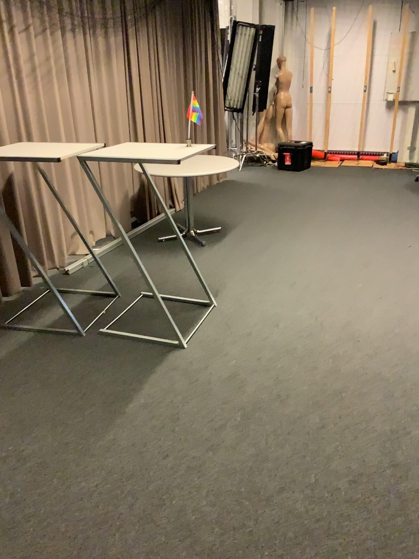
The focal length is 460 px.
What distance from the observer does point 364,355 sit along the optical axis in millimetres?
2625

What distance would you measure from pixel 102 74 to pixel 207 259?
6.26ft

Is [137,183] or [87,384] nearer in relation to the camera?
[87,384]

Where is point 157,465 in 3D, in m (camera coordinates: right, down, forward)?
(-0.21, 0.79, 1.91)

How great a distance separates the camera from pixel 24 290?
3.50 m

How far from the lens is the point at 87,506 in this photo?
173cm

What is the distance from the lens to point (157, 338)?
286 cm

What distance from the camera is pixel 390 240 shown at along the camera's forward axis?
4422 millimetres

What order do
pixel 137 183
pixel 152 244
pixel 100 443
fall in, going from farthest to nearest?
pixel 137 183, pixel 152 244, pixel 100 443

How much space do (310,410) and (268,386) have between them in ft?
0.86

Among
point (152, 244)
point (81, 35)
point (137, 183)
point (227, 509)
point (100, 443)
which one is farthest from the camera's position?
point (137, 183)

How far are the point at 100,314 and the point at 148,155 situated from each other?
112cm

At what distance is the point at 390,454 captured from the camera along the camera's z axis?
1943 millimetres

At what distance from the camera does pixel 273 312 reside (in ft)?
10.3

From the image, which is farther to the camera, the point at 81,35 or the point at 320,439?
the point at 81,35

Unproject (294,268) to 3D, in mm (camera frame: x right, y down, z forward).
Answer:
(709, -39, 3826)

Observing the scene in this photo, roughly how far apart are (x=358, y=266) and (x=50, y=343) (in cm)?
248

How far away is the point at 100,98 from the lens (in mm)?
4168

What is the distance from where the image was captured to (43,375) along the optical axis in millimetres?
2512

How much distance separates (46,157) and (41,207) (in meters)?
0.76

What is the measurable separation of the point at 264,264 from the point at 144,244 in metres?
1.22

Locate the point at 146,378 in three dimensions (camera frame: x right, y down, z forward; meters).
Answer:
(-0.33, 0.56, 2.49)

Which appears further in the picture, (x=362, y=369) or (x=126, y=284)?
(x=126, y=284)
